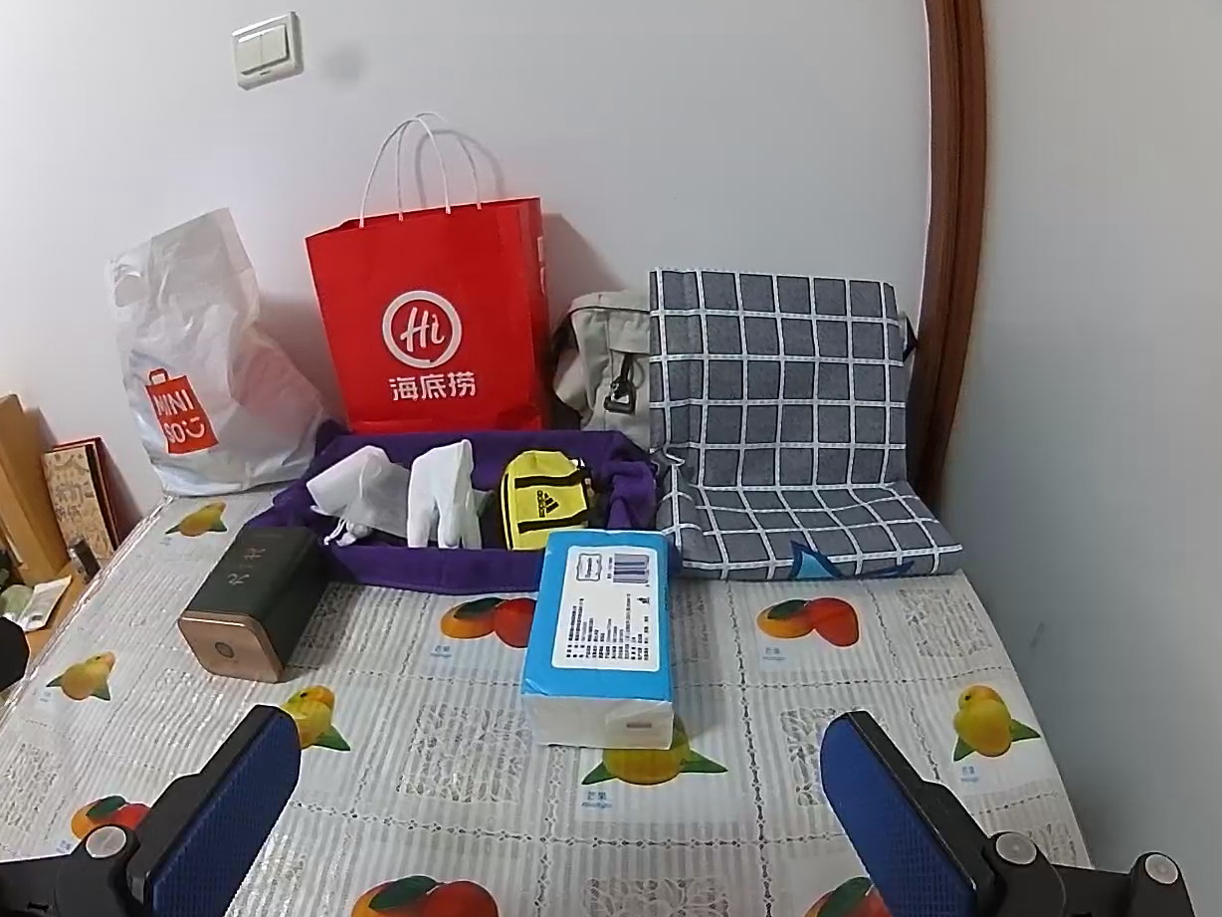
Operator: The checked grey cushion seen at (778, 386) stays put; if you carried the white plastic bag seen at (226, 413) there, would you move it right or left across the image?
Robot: right
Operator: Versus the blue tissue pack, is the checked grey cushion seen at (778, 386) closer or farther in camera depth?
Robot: farther
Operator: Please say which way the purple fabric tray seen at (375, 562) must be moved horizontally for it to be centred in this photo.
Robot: right
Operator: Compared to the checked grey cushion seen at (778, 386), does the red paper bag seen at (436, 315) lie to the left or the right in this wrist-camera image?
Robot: left
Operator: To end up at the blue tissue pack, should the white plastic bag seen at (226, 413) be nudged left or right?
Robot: right
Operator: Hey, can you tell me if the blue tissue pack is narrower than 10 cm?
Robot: yes
